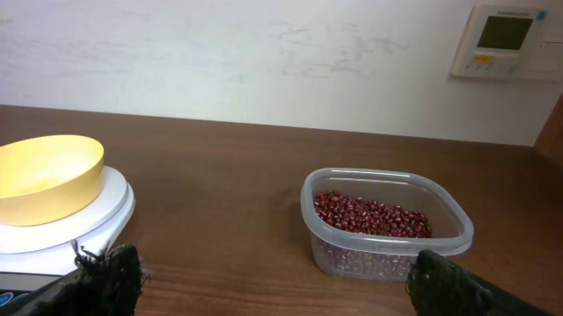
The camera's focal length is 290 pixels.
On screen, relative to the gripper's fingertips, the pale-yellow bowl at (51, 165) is higher.
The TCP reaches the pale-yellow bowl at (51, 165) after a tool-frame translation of 26.8 cm to the left, 7.5 cm down and 22.3 cm forward.
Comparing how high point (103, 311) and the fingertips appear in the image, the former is lower.
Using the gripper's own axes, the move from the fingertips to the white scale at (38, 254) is 22.5 cm to the left, 12.1 cm down and 12.8 cm forward.
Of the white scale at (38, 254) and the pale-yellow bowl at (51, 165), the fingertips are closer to the white scale.
